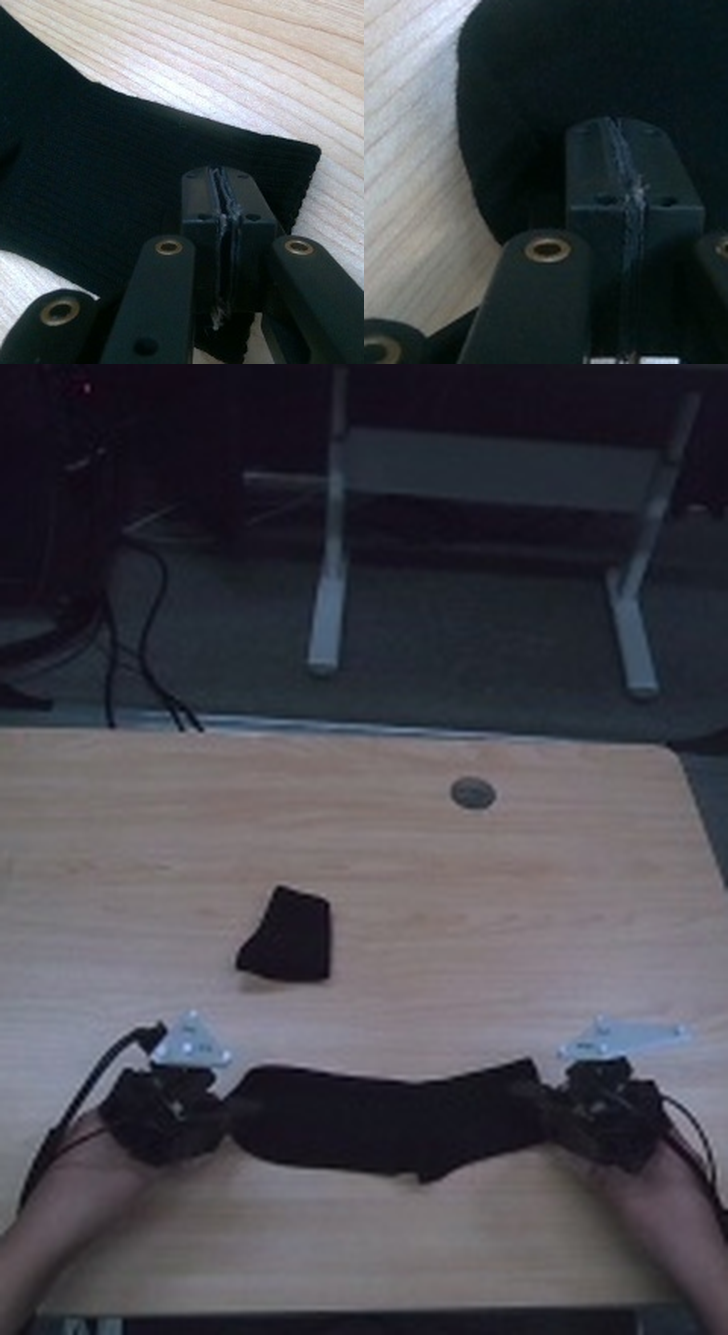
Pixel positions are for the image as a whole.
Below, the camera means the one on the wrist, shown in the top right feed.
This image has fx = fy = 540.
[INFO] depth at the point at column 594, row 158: 3.4 inches
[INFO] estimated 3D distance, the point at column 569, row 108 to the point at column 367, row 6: 2.1 inches
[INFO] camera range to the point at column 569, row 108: 4.0 inches
